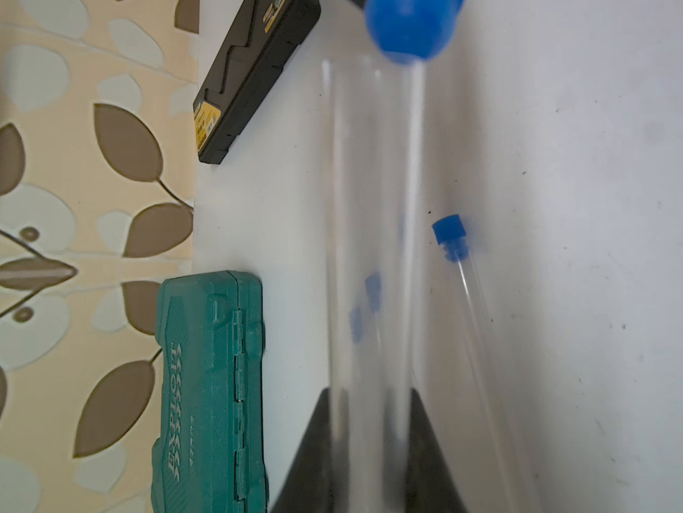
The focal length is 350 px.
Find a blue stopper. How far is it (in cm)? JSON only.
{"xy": [449, 231], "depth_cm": 17.8}
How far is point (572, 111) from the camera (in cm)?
15.1
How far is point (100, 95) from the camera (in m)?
0.479
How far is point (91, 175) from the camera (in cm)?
46.2
